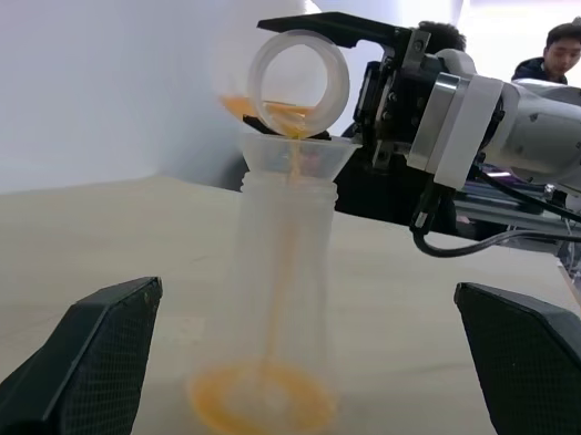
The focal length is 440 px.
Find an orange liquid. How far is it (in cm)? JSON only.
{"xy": [264, 404], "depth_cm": 25.3}
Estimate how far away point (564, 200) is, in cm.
31.1
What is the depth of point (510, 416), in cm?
7.7
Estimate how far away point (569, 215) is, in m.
0.306
